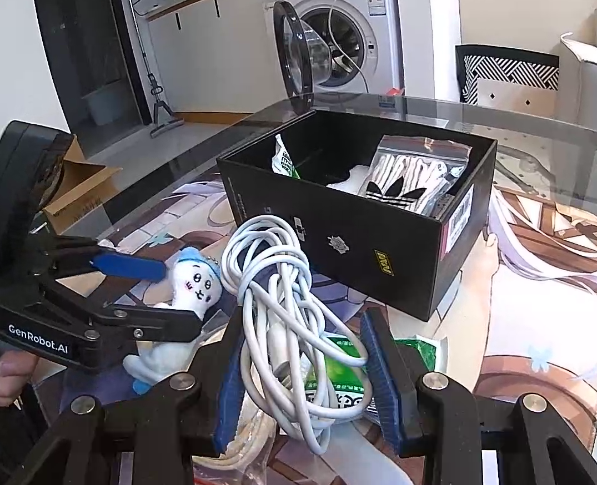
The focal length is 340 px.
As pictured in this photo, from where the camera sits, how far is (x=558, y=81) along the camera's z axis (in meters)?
1.097

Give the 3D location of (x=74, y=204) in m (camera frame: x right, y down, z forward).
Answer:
(-0.819, -0.133, 1.043)

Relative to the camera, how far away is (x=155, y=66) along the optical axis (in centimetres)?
205.9

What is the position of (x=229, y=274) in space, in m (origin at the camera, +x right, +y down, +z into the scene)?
(-0.032, 0.015, 0.154)

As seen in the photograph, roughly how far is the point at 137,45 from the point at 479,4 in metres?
2.133

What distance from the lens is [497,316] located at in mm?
182

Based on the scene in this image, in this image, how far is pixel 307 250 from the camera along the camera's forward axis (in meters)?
0.234

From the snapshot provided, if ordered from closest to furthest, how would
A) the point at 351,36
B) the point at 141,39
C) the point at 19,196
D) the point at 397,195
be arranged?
the point at 19,196
the point at 397,195
the point at 351,36
the point at 141,39

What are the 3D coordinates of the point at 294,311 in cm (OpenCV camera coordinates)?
(-0.1, 2.4, 11.5)

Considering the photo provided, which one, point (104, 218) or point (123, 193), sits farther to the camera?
point (123, 193)

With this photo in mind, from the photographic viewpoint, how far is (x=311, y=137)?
313 mm

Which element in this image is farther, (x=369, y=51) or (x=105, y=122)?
(x=105, y=122)

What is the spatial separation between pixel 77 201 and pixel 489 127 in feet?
4.147

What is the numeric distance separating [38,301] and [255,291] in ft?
0.361

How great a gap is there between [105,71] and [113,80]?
0.101 m

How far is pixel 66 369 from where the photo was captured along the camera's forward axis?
0.199 meters

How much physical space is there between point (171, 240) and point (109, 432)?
26.3cm

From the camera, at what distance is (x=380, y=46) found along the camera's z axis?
1.118m

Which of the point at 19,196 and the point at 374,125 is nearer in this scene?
the point at 19,196

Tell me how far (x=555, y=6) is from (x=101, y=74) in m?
2.855

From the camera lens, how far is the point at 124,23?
1.748 m

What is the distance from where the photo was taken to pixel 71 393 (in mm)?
183

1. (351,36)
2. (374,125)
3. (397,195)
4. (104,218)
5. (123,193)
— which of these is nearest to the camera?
(397,195)
